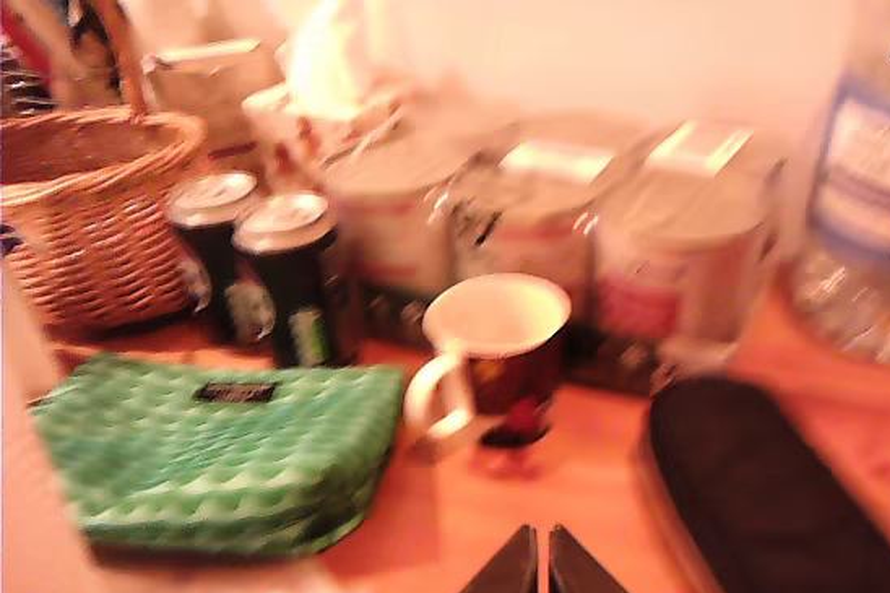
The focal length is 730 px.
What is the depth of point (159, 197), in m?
0.52
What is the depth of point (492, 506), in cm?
42.0
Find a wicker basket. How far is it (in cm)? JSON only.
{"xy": [91, 174], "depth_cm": 49.9}
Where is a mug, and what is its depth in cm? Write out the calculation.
Location: (492, 325)
Endpoints: (473, 431), (509, 272)
Span in pixels = sqrt((509 - 473)**2 + (431 - 272)**2) = 163 px
True span ~ 10.2 cm
Distance from the camera = focal length * true span / span in pixels = 730 * 10.2 / 163 = 45.7 cm
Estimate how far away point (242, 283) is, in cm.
49.2
